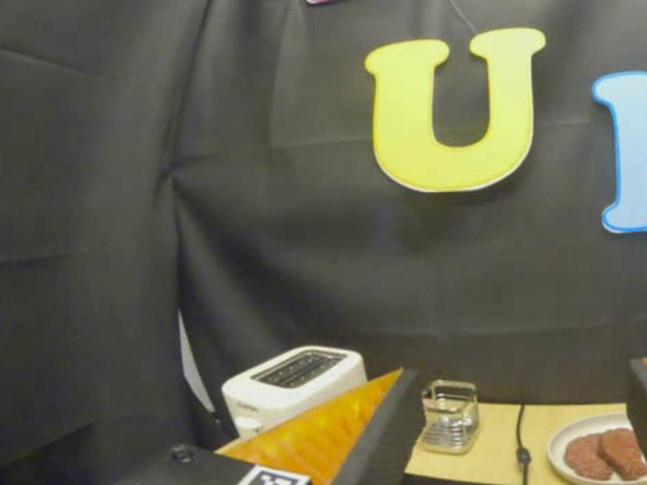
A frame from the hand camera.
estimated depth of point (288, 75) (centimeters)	89.7
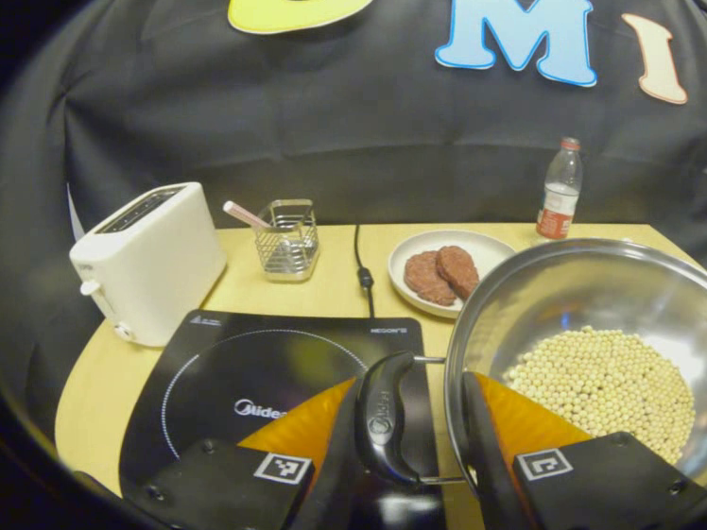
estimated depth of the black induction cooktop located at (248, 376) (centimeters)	24.7
